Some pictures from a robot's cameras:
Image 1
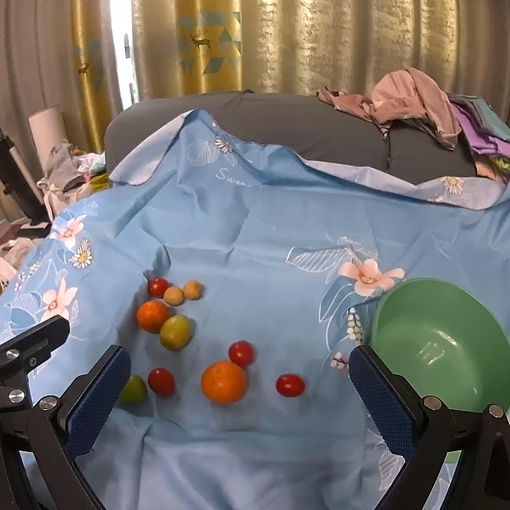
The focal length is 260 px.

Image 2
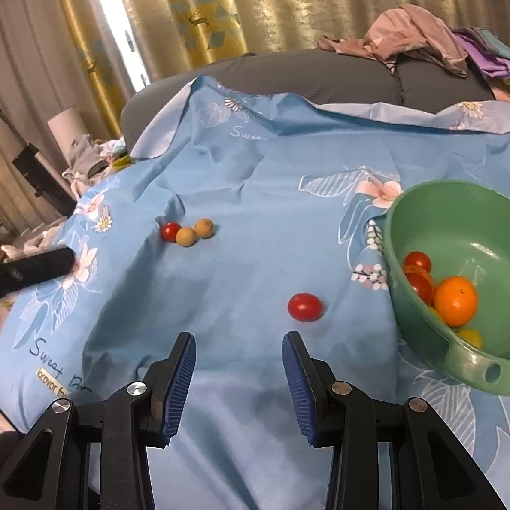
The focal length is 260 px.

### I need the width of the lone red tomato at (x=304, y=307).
33 mm

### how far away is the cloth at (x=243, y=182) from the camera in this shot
368 mm

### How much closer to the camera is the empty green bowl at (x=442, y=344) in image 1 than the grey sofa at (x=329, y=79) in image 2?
199 mm

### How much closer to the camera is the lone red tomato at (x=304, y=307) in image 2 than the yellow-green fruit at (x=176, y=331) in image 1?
69 mm

